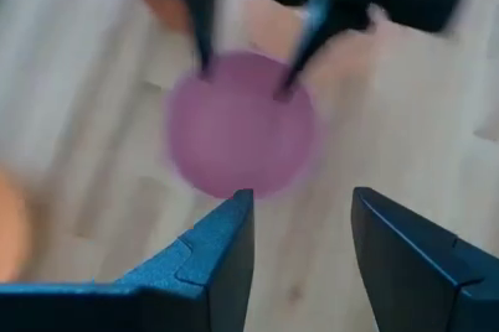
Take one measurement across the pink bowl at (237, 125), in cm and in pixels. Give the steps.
True span ≈ 15.2 cm
Opposite edges: (177, 170), (304, 87)
Apparent span = sqrt((304 - 177)^2 + (170 - 87)^2) = 152 px
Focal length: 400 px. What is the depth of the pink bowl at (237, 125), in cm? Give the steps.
Depth = focal length * true span / apparent span = 400 * 15.2 / 152 = 40.0 cm
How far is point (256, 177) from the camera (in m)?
0.42
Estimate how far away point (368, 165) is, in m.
0.45
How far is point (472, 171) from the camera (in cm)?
45.8
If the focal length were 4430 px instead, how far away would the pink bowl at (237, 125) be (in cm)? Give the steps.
Depth = focal length * true span / apparent span = 4430 * 15.2 / 152 = 443.0 cm
